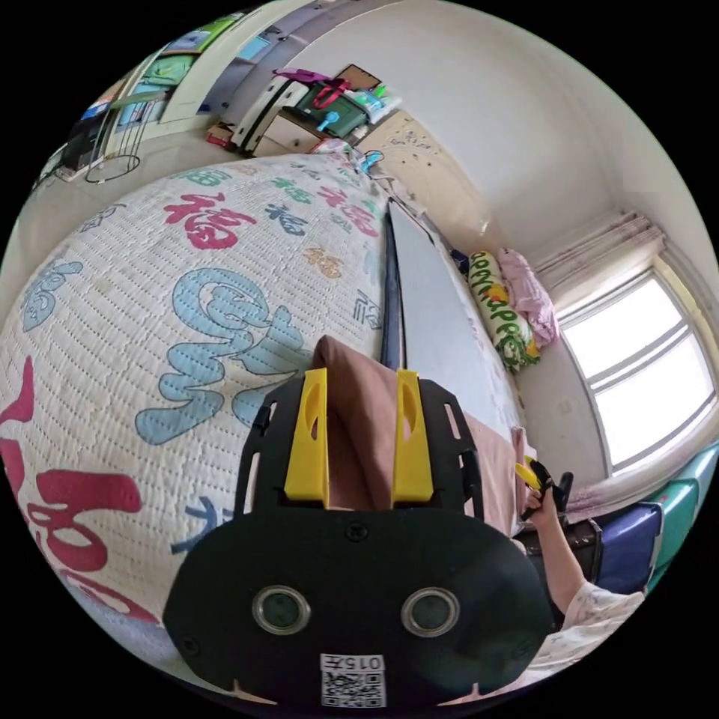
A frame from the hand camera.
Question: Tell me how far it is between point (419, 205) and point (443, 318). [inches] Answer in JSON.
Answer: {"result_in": 60.2}

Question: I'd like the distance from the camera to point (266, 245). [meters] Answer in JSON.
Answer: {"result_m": 0.261}

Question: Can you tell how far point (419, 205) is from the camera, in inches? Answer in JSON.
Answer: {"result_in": 57.7}

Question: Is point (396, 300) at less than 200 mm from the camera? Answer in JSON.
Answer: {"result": false}

